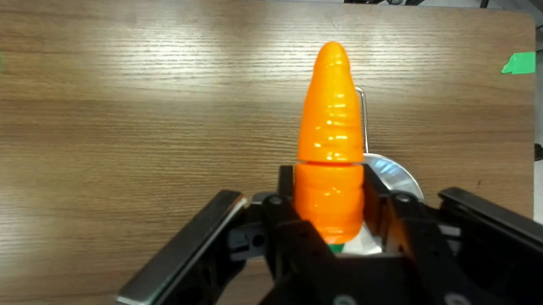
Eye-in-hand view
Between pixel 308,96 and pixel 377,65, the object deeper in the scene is pixel 377,65.
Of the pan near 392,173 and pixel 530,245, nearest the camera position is pixel 530,245.
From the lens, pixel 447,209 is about 4.8 inches away.
